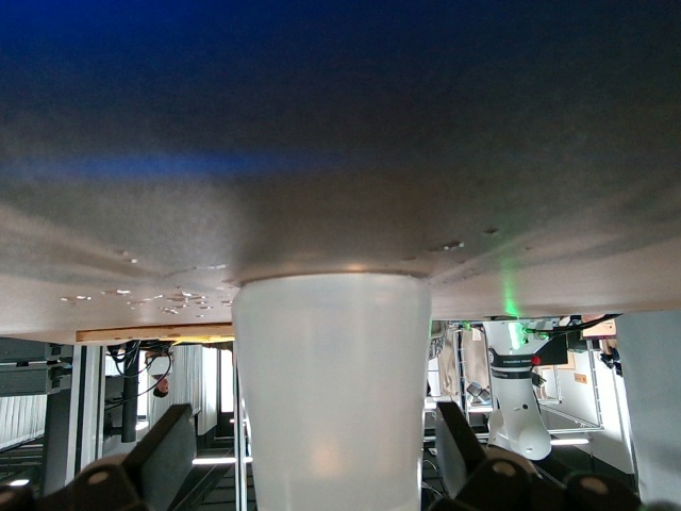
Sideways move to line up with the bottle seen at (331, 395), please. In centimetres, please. 0.7 right
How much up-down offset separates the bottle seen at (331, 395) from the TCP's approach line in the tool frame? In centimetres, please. 2.6 up
